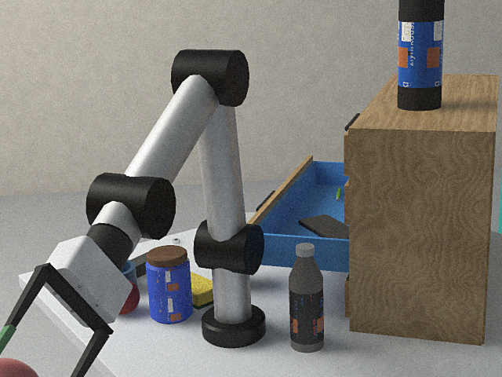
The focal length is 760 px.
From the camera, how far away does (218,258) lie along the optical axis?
4.098 feet

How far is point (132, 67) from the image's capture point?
429.7 cm

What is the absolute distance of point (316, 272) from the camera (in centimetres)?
122.8

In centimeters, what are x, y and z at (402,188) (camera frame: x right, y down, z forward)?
(24.2, 0.1, 121.6)

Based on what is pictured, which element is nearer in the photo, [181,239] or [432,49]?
[432,49]

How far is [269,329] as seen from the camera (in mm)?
1340

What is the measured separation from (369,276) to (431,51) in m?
0.393

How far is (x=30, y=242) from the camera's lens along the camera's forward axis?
3.721 metres

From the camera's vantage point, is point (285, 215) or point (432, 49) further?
point (285, 215)

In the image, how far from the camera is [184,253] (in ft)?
4.466

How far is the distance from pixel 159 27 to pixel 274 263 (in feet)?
10.224

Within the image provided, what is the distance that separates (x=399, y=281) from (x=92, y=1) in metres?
3.332

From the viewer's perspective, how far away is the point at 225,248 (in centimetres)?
124.0

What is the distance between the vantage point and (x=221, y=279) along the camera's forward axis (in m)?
1.270

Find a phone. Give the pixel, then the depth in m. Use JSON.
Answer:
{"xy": [325, 227], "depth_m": 1.497}

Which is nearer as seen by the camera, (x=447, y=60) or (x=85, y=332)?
(x=85, y=332)

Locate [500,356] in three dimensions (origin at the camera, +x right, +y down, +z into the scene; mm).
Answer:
(398, 269, 1219)

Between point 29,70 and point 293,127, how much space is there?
1.534 meters

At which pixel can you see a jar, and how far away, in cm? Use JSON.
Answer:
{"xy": [169, 284], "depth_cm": 134.6}
